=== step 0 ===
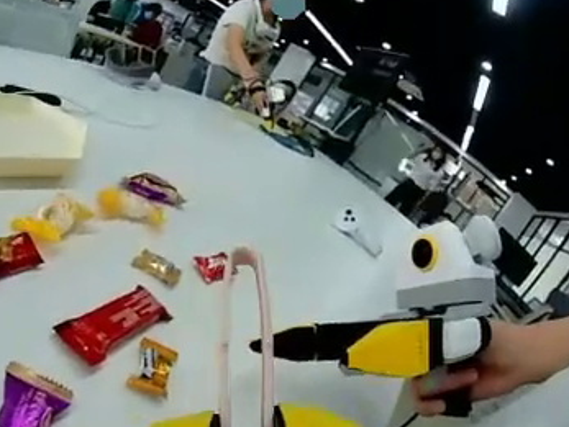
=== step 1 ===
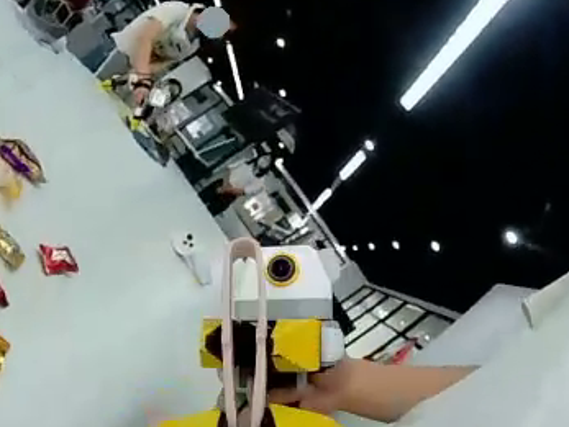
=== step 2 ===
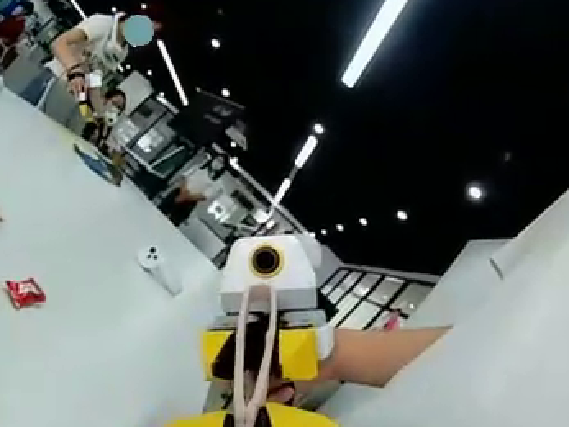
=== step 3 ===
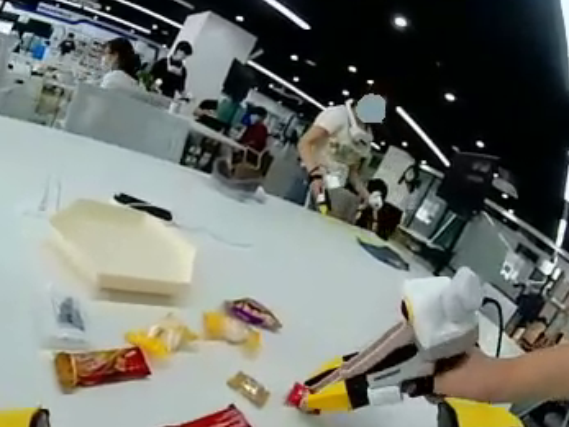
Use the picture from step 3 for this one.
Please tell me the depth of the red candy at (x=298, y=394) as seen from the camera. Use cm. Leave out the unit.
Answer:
33.6
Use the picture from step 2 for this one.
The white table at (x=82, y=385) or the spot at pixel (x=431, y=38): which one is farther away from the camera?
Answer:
spot at pixel (x=431, y=38)
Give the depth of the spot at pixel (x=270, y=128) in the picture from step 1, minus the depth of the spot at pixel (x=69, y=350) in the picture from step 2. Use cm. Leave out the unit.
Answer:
176.6
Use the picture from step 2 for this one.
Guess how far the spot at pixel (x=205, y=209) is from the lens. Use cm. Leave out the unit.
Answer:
567.6
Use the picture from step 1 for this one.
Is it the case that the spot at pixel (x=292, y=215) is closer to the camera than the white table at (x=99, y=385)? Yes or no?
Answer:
No
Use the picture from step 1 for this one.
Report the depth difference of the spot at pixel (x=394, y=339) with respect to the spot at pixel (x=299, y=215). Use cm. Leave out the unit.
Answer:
-151.6
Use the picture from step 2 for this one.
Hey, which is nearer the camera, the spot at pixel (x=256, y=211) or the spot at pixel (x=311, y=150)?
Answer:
spot at pixel (x=311, y=150)
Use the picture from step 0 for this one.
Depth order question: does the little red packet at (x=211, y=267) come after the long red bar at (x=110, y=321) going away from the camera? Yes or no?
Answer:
Yes
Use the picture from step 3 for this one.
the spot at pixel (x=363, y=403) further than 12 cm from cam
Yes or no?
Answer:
Yes
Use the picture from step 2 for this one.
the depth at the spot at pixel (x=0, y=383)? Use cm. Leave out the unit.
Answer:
15.9
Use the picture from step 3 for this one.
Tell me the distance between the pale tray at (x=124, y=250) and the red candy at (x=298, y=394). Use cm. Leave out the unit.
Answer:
29.9
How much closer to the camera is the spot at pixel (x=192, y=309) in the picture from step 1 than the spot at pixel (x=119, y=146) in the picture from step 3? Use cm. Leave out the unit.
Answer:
44.0
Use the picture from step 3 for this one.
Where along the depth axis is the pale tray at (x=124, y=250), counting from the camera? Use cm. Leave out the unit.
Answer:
44.1
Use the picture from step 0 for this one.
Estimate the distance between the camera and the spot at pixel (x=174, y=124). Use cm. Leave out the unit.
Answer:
76.0
